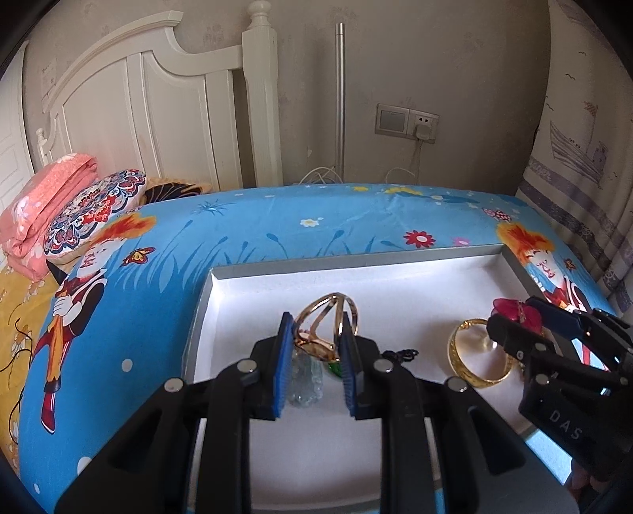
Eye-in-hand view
40 cm — is the spot at <255, 293> closer than that to the camera? Format: JSON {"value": true}
Compared with the spot at <252, 324>, is the spot at <272, 141> farther from the camera? Format: JSON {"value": true}
The spot at <296, 361> is how far from the camera (centimetres)? Format: JSON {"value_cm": 14.4}
please estimate depth for the spot at <415, 309>
Answer in centimetres. Format: JSON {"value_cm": 18.3}
What is the distance between the camera and the spot at <295, 276> (centimetres)? Format: JSON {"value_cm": 19.4}
